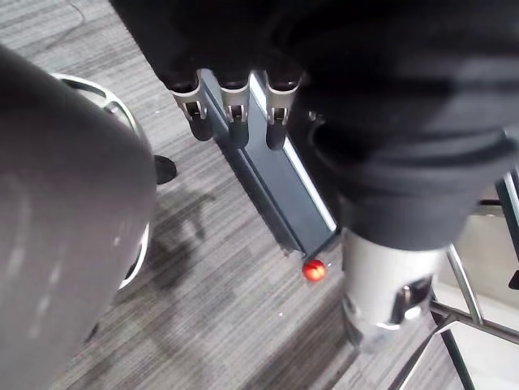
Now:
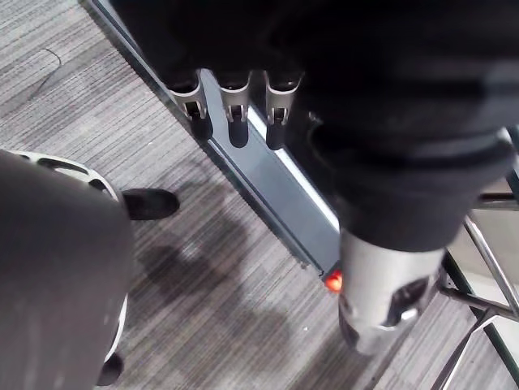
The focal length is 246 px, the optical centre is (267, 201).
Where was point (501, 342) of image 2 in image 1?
[458, 353]
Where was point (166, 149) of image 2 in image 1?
[172, 120]
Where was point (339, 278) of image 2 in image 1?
[319, 269]
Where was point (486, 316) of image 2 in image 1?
[446, 321]
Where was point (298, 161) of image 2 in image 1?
[297, 148]
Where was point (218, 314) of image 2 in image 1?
[199, 288]
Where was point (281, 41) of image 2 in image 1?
on the gripper
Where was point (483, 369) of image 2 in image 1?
[439, 378]
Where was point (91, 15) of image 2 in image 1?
out of view
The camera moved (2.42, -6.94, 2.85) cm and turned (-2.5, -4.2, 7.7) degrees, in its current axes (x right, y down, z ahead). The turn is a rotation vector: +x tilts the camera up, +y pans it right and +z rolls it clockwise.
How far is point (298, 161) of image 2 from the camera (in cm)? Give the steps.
Same point in image 1: (297, 148)
Lens distortion: small
Corrected for the turn = (297, 148) rotated by (2.5, 4.2, -7.7) degrees = (308, 131)
Disparity in y = 131 - 161 = -30 px
Pixels from centre = 131 - 201 = -70 px
Depth = (focal length * move down - pixels from centre * move ahead) / disparity = (246 * (-6.94) - (-70) * 2.85) / (-30) = (-1707.24 - (-199.5)) / (-30) = -1507.74 / (-30) = 50.3 cm
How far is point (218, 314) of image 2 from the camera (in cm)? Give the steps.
Same point in image 1: (199, 288)
Lens distortion: small
Corrected for the turn = (199, 288) rotated by (2.5, 4.2, -7.7) degrees = (230, 282)
Disparity in y = 282 - 314 = -32 px
Pixels from centre = 282 - 201 = 81 px
Depth = (focal length * move down - pixels from centre * move ahead) / disparity = (246 * (-6.94) - 81 * 2.85) / (-32) = (-1707.24 - 230.85) / (-32) = -1938.09 / (-32) = 60.6 cm
